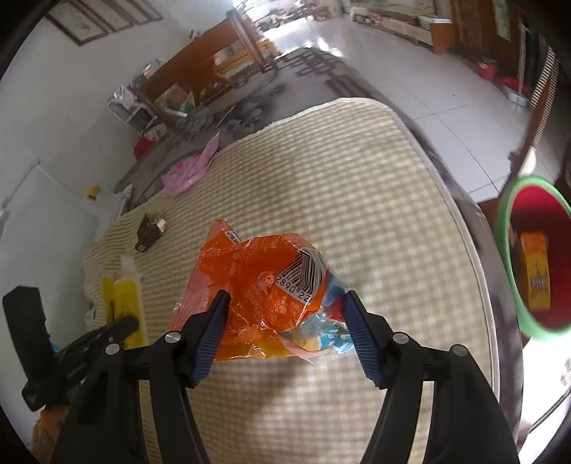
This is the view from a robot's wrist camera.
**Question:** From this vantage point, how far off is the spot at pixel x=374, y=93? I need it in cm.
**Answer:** Roughly 25.1 cm.

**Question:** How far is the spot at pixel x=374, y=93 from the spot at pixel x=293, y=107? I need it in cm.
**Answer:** Approximately 13.4 cm.

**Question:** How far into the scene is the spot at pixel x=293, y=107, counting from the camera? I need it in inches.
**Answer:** Somewhere near 12.3 in.

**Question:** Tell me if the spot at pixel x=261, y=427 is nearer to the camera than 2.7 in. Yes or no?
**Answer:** no

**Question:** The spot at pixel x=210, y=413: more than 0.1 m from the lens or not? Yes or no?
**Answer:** yes

